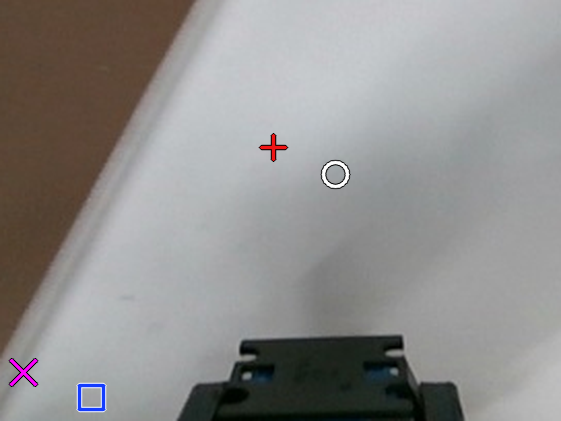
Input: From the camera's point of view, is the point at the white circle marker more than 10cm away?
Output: Yes
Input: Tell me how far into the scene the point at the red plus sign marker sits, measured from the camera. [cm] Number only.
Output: 18.2
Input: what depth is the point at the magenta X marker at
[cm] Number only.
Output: 21.3
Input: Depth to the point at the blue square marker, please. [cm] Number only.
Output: 21.2
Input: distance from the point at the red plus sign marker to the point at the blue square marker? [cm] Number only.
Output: 8.1
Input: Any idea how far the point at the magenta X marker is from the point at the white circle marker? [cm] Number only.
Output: 9.5
